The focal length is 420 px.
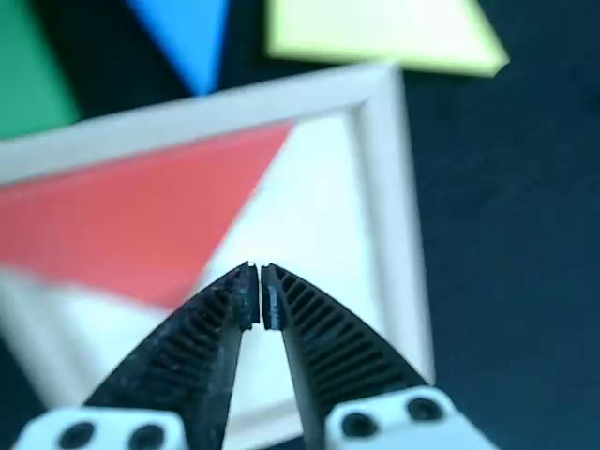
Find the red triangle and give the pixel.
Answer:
(142, 216)

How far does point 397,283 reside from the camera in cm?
16.2

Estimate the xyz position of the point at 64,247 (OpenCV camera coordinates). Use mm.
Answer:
(-68, 9, 126)

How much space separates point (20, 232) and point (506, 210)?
0.545 feet

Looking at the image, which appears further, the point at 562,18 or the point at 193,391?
the point at 562,18

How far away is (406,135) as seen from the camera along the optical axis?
144mm

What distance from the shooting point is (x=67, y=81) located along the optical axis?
11.4 centimetres

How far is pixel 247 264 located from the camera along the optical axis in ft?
0.421

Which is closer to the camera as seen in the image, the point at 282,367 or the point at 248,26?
the point at 248,26

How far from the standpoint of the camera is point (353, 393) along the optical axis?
0.084m

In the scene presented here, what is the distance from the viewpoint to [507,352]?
18.9cm

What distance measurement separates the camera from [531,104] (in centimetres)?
15.4

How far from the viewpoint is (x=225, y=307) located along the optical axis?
0.357ft

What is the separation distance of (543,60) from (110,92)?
143 mm

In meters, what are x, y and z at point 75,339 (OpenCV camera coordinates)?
(-0.071, 0.039, 0.138)

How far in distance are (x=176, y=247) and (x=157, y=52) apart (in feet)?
0.189

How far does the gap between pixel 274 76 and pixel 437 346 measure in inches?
5.01

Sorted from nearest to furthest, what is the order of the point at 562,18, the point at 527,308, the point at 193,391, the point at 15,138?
the point at 193,391
the point at 15,138
the point at 562,18
the point at 527,308
